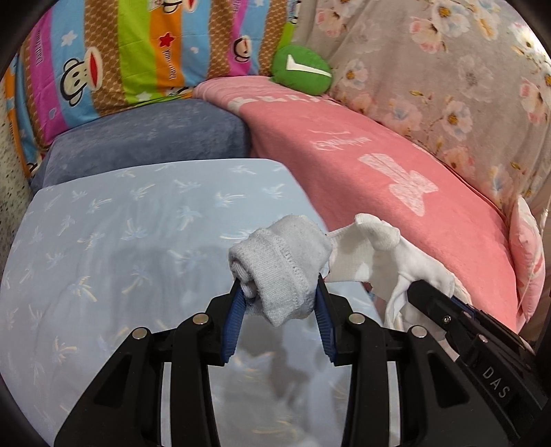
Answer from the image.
Estimate how far from the lens the green round cushion is. [cm] Round it. Say it as you would aloud. -> ninety-one centimetres
Measure the width of the grey-white sock from the image. [cm] Round it. Say it as you would aloud. -> five centimetres
What is the distance between the camera and the pale blue palm-print cloth in cm? Round it. Say it as you would aloud. -> twenty-three centimetres
